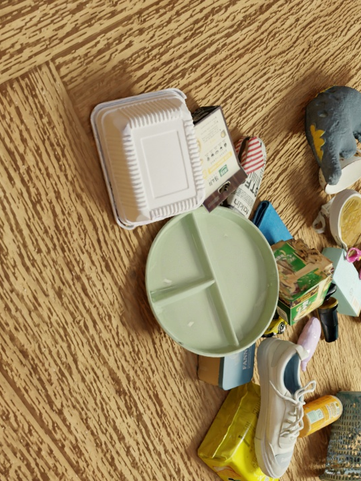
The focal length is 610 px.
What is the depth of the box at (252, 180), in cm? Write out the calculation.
Endpoints: (256, 137), (238, 213)
Physical span ≈ 12.9 cm
Span in pixels = √((256 - 238)² + (213 - 137)²) = 78 px
Distance from the camera = focal length · physical span / span in pixels = 610 · 12.9 / 78 = 100.9 cm
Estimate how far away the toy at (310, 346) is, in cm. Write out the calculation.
Endpoints: (319, 319), (300, 368)
Physical span ≈ 10.8 cm
Span in pixels = √((319 - 300)² + (368 - 319)²) = 53 px
Distance from the camera = focal length · physical span / span in pixels = 610 · 10.8 / 53 = 124.3 cm
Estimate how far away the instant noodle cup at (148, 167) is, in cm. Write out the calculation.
Endpoints: (132, 96), (162, 220)
Physical span ≈ 16.9 cm
Span in pixels = √((162 - 132)² + (220 - 96)²) = 128 px
Distance from the camera = focal length · physical span / span in pixels = 610 · 16.9 / 128 = 80.5 cm
